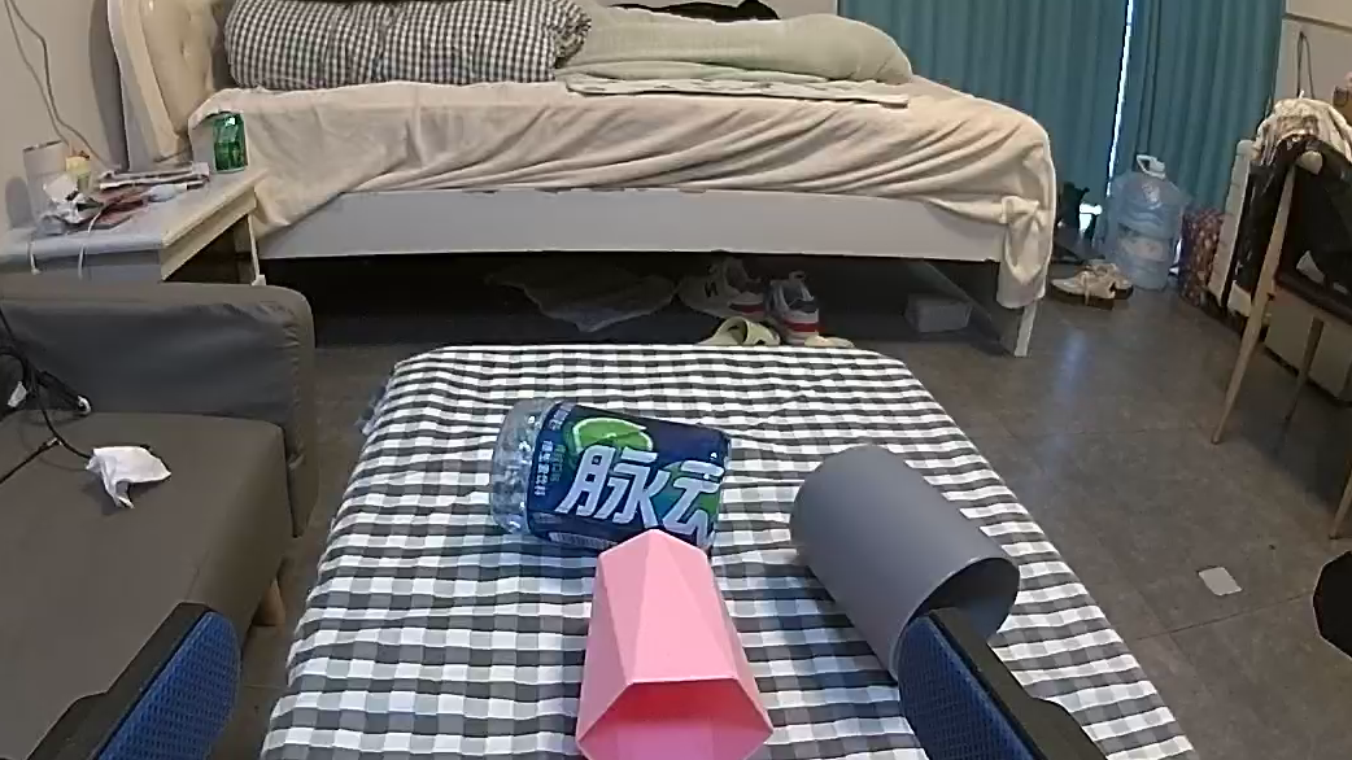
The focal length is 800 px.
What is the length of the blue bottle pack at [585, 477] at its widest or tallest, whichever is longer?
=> 108mm.
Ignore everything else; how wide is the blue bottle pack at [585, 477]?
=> 66mm.
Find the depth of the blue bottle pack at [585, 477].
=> 369mm.
